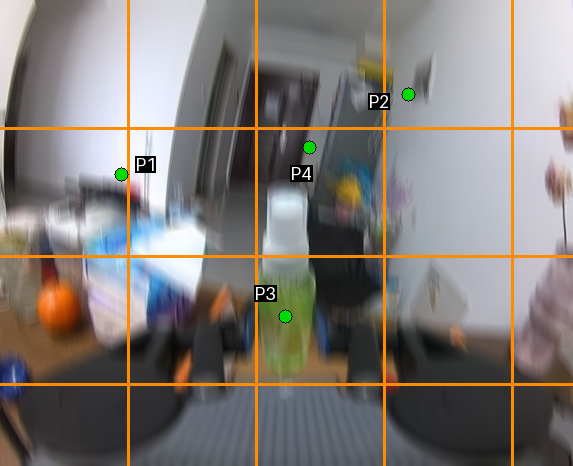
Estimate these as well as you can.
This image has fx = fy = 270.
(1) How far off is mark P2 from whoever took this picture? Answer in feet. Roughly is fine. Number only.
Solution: 7
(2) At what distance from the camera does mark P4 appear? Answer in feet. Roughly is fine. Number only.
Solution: 14
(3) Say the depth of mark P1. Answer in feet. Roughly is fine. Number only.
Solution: 8
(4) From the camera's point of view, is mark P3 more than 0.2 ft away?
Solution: yes
